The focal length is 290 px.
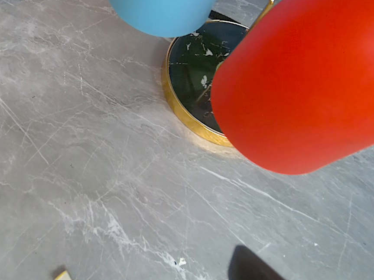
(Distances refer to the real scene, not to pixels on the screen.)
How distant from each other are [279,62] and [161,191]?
202mm

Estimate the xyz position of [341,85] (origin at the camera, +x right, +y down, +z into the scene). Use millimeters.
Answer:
(58, -22, 142)

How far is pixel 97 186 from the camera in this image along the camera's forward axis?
0.976ft

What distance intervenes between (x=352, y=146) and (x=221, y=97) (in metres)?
0.06

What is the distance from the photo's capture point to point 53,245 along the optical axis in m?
0.27

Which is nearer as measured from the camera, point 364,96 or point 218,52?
point 364,96

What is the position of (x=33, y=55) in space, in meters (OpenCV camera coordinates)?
(-0.184, -0.096, 0.315)

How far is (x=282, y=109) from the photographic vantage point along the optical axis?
0.16m

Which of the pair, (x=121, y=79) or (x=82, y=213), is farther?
(x=121, y=79)

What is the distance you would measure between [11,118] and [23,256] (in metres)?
0.13

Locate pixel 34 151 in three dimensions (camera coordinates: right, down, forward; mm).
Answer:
(-159, 14, 284)

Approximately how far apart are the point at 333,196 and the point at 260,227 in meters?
0.09

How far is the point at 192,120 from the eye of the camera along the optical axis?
0.34 metres

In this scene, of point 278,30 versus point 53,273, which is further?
point 53,273

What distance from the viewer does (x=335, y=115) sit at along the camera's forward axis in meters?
0.15

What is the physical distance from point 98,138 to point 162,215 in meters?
0.10

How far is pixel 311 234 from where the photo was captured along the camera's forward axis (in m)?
0.36

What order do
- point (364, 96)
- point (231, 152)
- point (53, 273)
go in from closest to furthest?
point (364, 96)
point (53, 273)
point (231, 152)

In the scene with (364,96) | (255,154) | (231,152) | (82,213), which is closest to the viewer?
(364,96)

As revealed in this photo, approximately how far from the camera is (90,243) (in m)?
0.28

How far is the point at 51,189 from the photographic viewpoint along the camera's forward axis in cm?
27.9

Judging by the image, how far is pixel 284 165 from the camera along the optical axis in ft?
0.62

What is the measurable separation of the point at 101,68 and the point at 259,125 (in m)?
0.23
